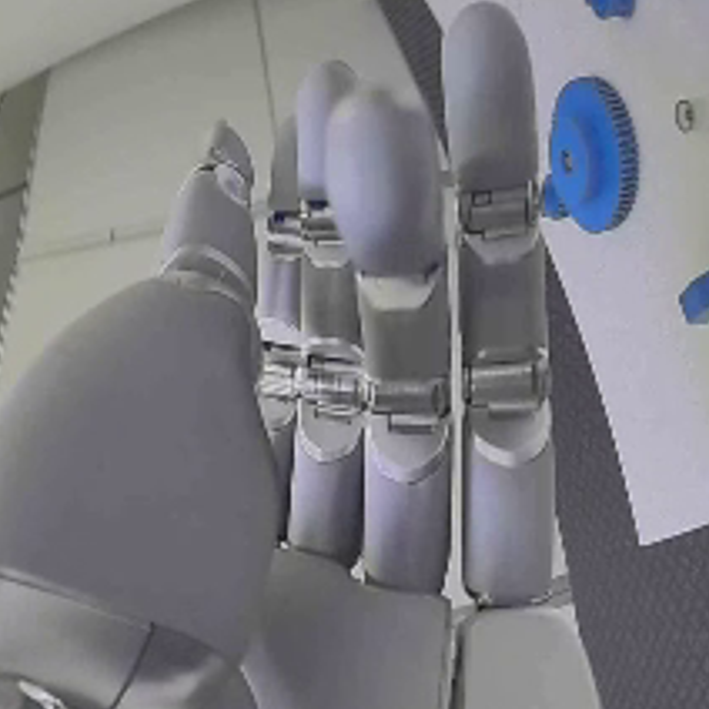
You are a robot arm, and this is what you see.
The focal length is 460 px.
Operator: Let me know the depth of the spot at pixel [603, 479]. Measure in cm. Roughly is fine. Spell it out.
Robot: Twenty-six centimetres
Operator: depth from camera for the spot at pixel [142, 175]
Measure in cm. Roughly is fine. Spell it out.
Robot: One hundred seven centimetres
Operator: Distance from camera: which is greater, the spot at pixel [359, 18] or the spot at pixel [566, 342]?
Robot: The spot at pixel [359, 18]
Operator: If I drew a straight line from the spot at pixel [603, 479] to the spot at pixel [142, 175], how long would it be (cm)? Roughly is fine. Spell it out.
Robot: One hundred sixteen centimetres
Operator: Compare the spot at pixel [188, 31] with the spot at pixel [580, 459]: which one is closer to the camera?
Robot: The spot at pixel [580, 459]
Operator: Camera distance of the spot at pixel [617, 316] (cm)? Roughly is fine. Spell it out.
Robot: Twenty-two centimetres
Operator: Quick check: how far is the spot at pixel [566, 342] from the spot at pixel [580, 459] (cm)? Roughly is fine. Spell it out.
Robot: Six centimetres
